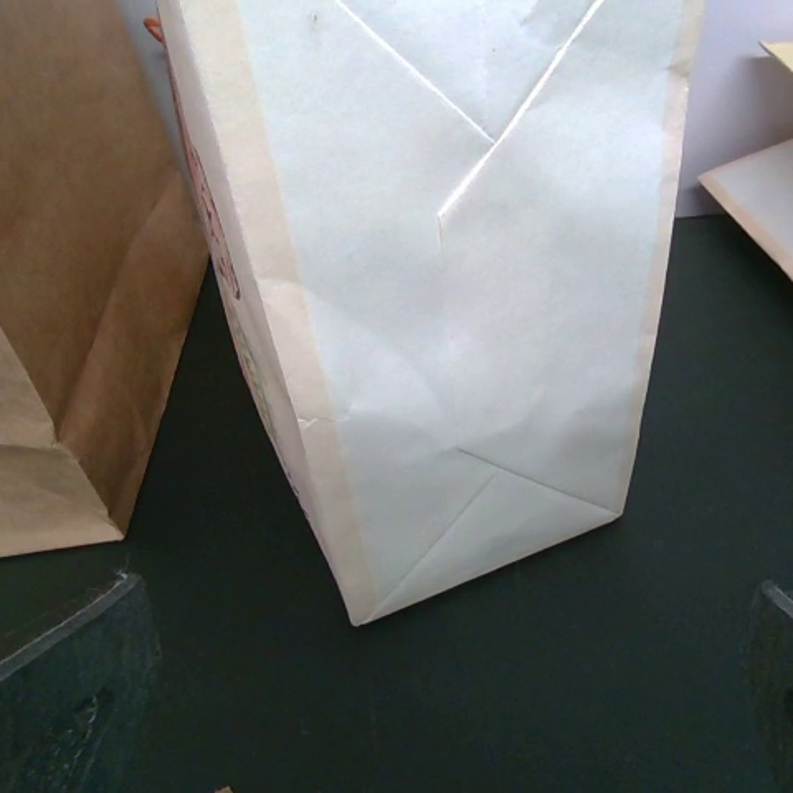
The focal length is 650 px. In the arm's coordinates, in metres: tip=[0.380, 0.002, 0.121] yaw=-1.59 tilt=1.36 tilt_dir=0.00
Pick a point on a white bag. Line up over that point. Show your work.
White bag: at (438, 177)
Spot straight below the gripper: below the picture
Error right in the picture ≈ 0.000 m
Error up in the picture ≈ 0.086 m
Picture right, in the arm's axes = (cos(yaw), sin(yaw)) = (cos(-1.59), sin(-1.59)) = (-0.019, -1.000)
Picture up, in the arm's axes = (-sin(yaw), cos(yaw)) = (1.000, -0.019)
Move = error right * picture right + error up * picture up = 0.000 * (-0.019, -1.000) + 0.086 * (1.000, -0.019) = (0.086, -0.002) m
Goal = tip + move = (0.380, 0.002) + (0.086, -0.002) = (0.466, 0.000) m
Length of the move = sqrt(0.086^2 + (-0.002)^2) = 0.086 m
Lined up to begin with (within 0.02 m)? 0.086 >= 0.02, so no
